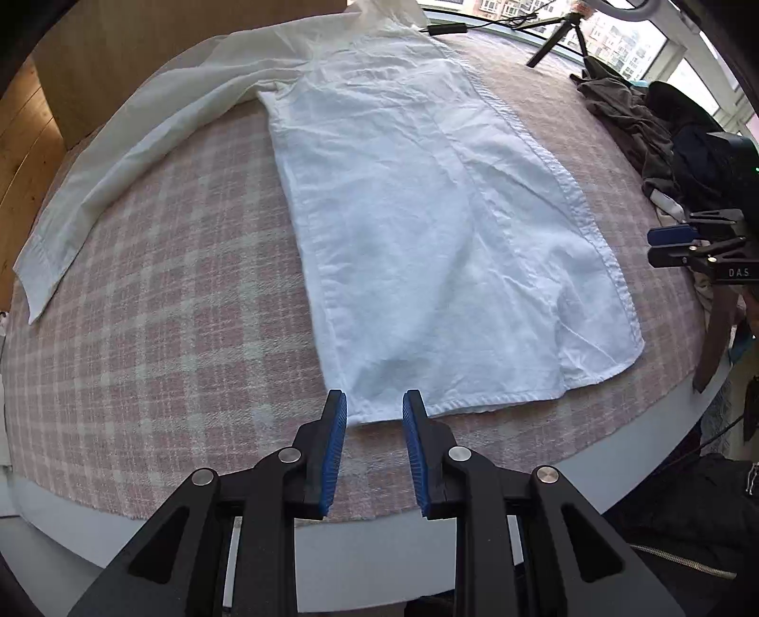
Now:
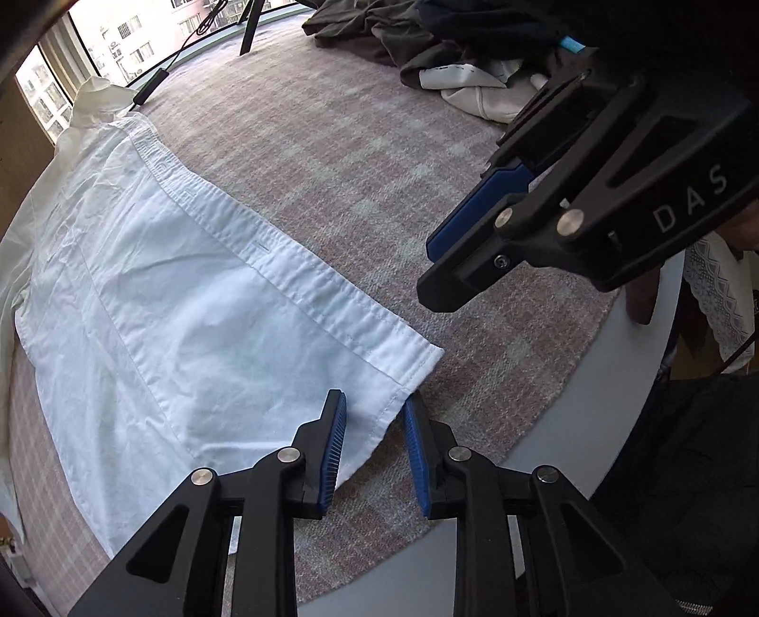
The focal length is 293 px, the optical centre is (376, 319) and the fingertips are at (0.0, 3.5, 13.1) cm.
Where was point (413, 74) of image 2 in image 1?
[650, 188]
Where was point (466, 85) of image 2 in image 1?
[672, 215]
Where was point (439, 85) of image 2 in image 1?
[659, 204]
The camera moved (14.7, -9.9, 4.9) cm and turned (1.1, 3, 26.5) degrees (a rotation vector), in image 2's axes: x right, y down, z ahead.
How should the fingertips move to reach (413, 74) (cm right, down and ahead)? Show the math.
In image 1: (650, 188)
Lens distortion: too large to triangulate
Estimated depth ~ 17.7 cm
Right of the camera ~ 3.1 cm
Down from the camera ~ -20.2 cm
From the fingertips = (right, down, depth) - fingertips = (3.1, -20.2, 17.7) - (0.0, 3.5, 13.1) = (3.1, -23.7, 4.6) cm
If I closed now, would that point be between the fingertips? no
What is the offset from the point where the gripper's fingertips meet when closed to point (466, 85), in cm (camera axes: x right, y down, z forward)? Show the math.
In image 1: (672, 215)
Lens distortion: too large to triangulate
Estimated depth ~ 17.2 cm
Right of the camera ~ 7.3 cm
Down from the camera ~ -18.8 cm
From the fingertips = (right, down, depth) - fingertips = (7.3, -18.8, 17.2) - (0.0, 3.5, 13.1) = (7.3, -22.3, 4.1) cm
If I closed now, would that point be between the fingertips? no
